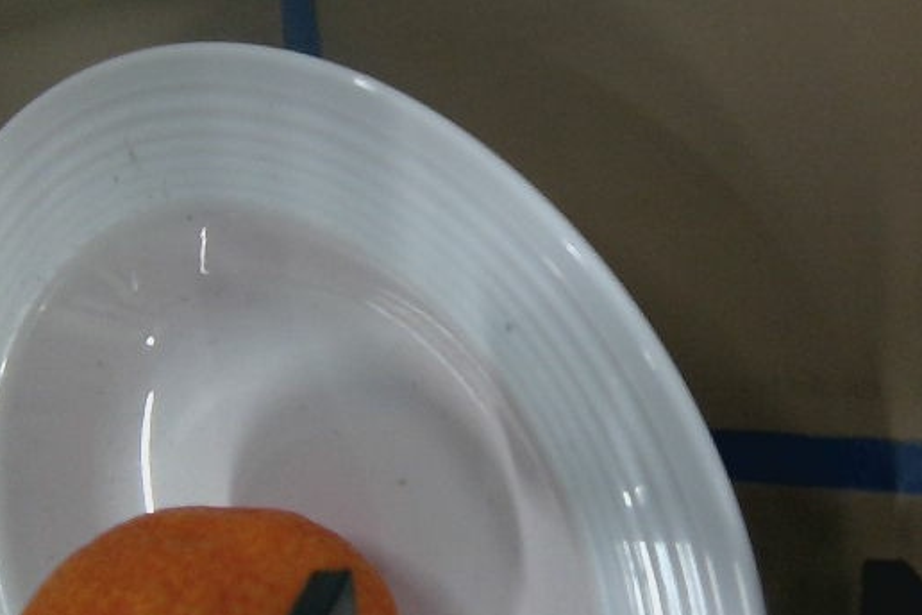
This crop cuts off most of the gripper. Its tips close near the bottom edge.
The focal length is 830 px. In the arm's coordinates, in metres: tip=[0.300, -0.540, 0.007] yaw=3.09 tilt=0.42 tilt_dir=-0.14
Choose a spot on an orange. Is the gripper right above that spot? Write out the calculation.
Orange: pixel (177, 598)
Going straight down, the gripper lands at: (603, 586)
Offset right in the picture ≈ -0.062 m
Offset up in the picture ≈ 0.006 m
Picture right, in the arm's axes = (cos(yaw), sin(yaw)) = (cos(3.09), sin(3.09)) = (-0.999, 0.052)
Picture up, in the arm's axes = (-sin(yaw), cos(yaw)) = (-0.052, -0.999)
Move = offset right × picture right + offset up × picture up = -0.062 × (-0.999, 0.052) + 0.006 × (-0.052, -0.999) = (0.062, -0.009) m
Goal = tip + move = (0.300, -0.540) + (0.062, -0.009) = (0.362, -0.549) m
Length of the move = √(0.062² + (-0.009)²) = 0.063 m
Lined up (within 0.02 m)? 0.063 ≥ 0.02, so no
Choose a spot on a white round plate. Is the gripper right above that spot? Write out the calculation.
White round plate: pixel (261, 285)
Going straight down, the gripper lands at: (603, 586)
Offset right in the picture ≈ -0.072 m
Offset up in the picture ≈ 0.058 m
Picture right, in the arm's axes = (cos(yaw), sin(yaw)) = (cos(3.09), sin(3.09)) = (-0.999, 0.052)
Picture up, in the arm's axes = (-sin(yaw), cos(yaw)) = (-0.052, -0.999)
Move = offset right × picture right + offset up × picture up = -0.072 × (-0.999, 0.052) + 0.058 × (-0.052, -0.999) = (0.069, -0.062) m
Goal = tip + move = (0.300, -0.540) + (0.069, -0.062) = (0.369, -0.602) m
Length of the move = √(0.069² + (-0.062)²) = 0.093 m
Lined up (within 0.02 m)? 0.093 ≥ 0.02, so no
